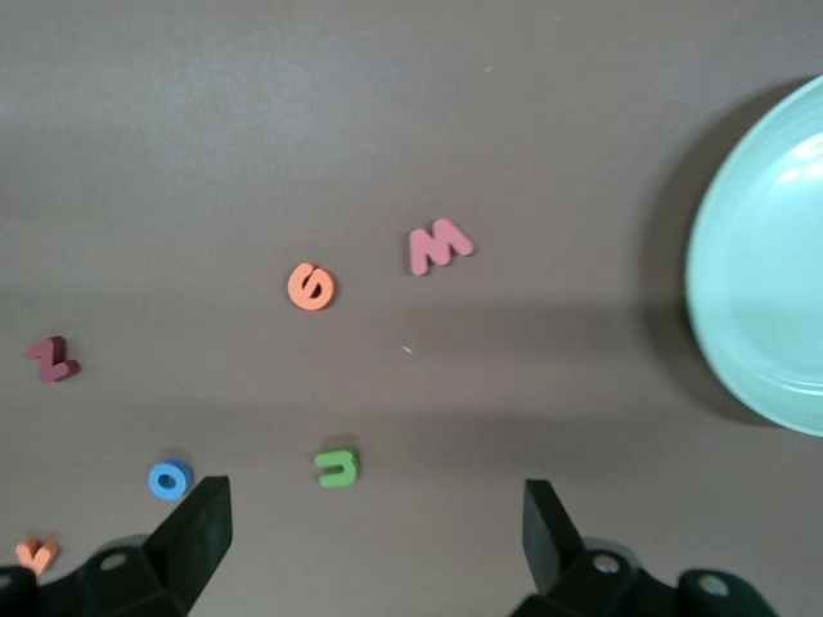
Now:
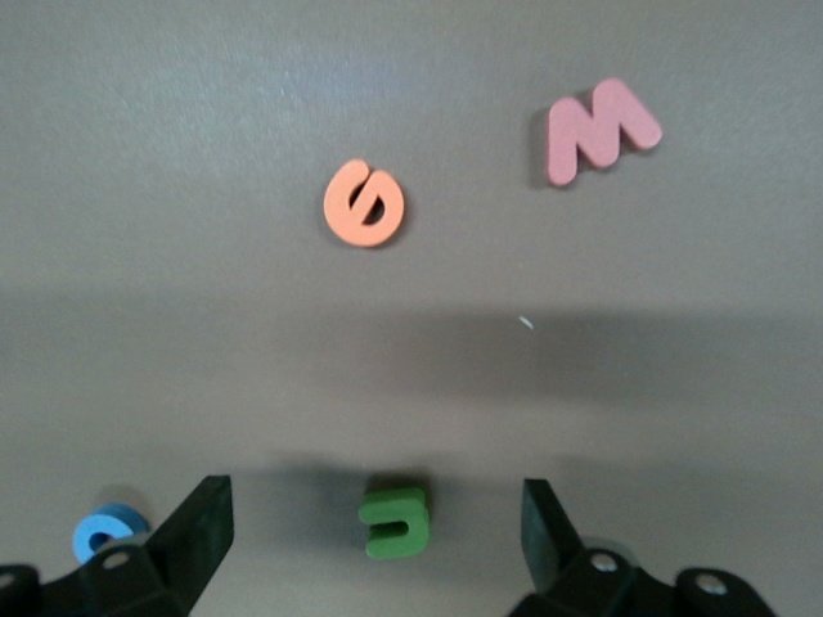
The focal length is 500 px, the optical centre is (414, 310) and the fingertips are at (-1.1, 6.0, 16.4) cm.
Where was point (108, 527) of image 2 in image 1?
[170, 471]
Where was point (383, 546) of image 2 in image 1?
[330, 479]
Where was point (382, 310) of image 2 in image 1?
[324, 344]
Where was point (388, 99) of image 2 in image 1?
[321, 226]
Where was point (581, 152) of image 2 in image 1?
[429, 257]
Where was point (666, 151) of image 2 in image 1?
[477, 254]
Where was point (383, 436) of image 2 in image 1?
[328, 415]
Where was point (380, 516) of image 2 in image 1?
[327, 462]
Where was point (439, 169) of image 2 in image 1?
[352, 265]
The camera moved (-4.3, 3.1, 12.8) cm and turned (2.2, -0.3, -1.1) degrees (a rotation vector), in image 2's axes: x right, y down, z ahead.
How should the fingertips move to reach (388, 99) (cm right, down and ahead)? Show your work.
In image 1: (321, 226)
Lens distortion: small
Without the rotation = (321, 226) rotated by (-2.2, 0.3, 1.1) degrees = (326, 244)
Disparity in y = 244 - 99 = 145 px
Pixels from centre = 244 - 310 = -66 px
Depth = (focal length · move down - pixels from centre · move ahead) / disparity = (500 · 3.1 - (-66) · 12.8) / 145 = (1550 - (-844.8)) / 145 = 2394.8 / 145 = 16.5 cm
Right of the camera = (x - centre x) · depth / focal length = (388 - 414) · 16.5 / 500 = -0.9 cm
Down from the camera = (y - centre y) · depth / focal length = (99 - 310) · 16.5 / 500 = -7.0 cm
From the fingertips = (right, down, depth) - fingertips = (-0.9, -7.0, 16.5) - (-1.1, 6.0, 16.4) = (0.2, -13.0, 0.1) cm
Is that point where the fingertips would close? no
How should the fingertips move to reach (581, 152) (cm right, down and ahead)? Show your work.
In image 1: (429, 257)
Lens distortion: small
Without the rotation = (429, 257) rotated by (-2.2, 0.3, 1.1) degrees = (432, 277)
Disparity in x = 432 - 581 = -149 px
Pixels from centre = 432 - 414 = 18 px
Depth = (focal length · move right - pixels from centre · move ahead) / disparity = (500 · (-4.3) - 18 · 12.8) / (-149) = (-2150 - 230.4) / (-149) = -2380.4 / (-149) = 16.0 cm
Right of the camera = (x - centre x) · depth / focal length = (581 - 414) · 16.0 / 500 = 5.3 cm
Down from the camera = (y - centre y) · depth / focal length = (152 - 310) · 16.0 / 500 = -5.1 cm
From the fingertips = (right, down, depth) - fingertips = (5.3, -5.1, 16.0) - (-1.1, 6.0, 16.4) = (6.4, -11.1, -0.4) cm
Is that point where the fingertips would close? no
